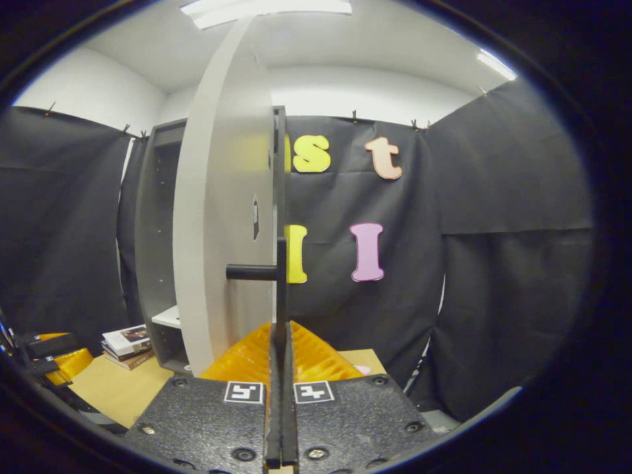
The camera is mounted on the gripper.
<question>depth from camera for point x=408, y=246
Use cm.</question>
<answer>Point x=408, y=246 sits about 100.1 centimetres away.</answer>
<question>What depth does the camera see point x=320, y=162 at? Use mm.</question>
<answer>Depth: 1015 millimetres.</answer>
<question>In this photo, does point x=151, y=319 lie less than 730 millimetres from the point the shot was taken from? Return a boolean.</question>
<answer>True</answer>
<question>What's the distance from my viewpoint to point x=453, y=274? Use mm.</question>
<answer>That's 898 millimetres.</answer>
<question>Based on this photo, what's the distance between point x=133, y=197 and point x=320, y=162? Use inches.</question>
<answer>41.2 inches</answer>
